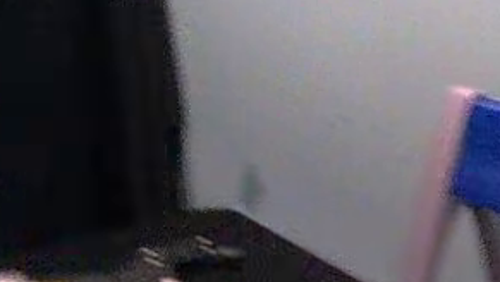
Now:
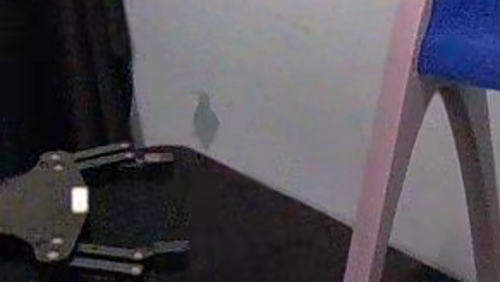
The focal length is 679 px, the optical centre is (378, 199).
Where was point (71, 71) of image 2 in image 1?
[130, 140]
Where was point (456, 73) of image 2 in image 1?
[481, 201]
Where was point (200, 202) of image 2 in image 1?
[249, 268]
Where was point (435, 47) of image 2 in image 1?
[464, 177]
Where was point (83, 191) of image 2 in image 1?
out of view
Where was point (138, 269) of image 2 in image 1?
out of view
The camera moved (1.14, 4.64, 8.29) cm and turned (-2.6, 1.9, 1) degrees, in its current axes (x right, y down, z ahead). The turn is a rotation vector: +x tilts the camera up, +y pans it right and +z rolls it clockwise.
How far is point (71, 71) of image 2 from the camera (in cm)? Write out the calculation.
In image 1: (130, 140)
Lens distortion: small
With the camera's turn undone = (130, 140) rotated by (2.6, -1.9, -1) degrees = (102, 112)
Parallax in y = 112 - 71 = 41 px
Pixels from centre = 112 - 199 = -87 px
Depth = (focal length * move down - pixels from centre * move ahead) / parallax = (679 * 4.64 - (-87) * 8.29) / 41 = (3150.56 - (-721.23)) / 41 = 3871.79 / 41 = 94.4 cm
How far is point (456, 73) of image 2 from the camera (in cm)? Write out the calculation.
In image 1: (481, 201)
Lens distortion: small
With the camera's turn undone = (481, 201) rotated by (2.6, -1.9, -1) degrees = (458, 169)
Parallax in y = 169 - 73 = 96 px
Pixels from centre = 169 - 199 = -30 px
Depth = (focal length * move down - pixels from centre * move ahead) / parallax = (679 * 4.64 - (-30) * 8.29) / 96 = (3150.56 - (-248.7)) / 96 = 3399.26 / 96 = 35.4 cm
